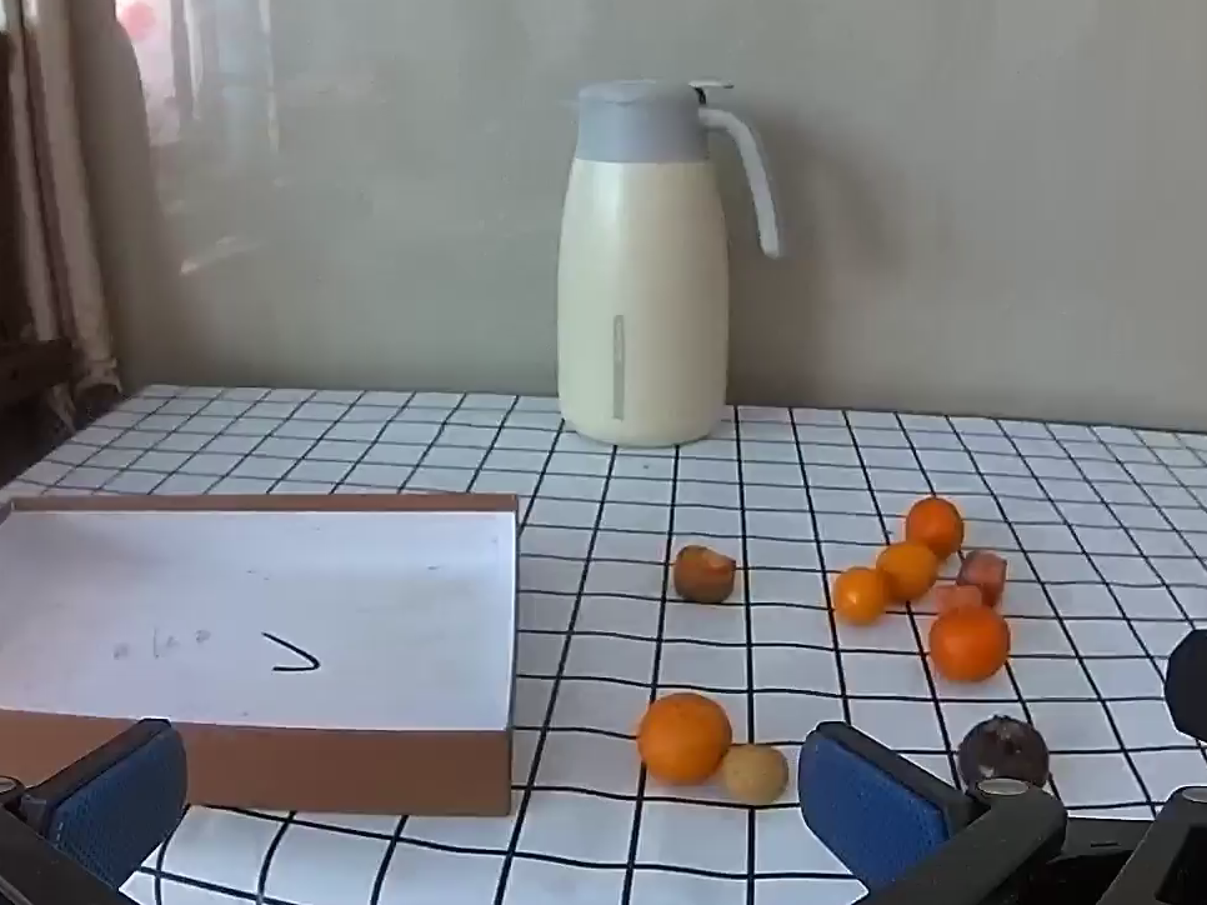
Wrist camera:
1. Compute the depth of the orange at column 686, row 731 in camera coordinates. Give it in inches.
14.7 inches
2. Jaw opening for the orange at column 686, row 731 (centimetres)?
4.0 centimetres
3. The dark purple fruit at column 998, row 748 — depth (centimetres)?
34.6 centimetres
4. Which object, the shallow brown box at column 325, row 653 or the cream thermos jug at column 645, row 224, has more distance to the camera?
The cream thermos jug
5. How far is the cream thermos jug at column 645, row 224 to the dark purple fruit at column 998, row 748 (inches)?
17.2 inches
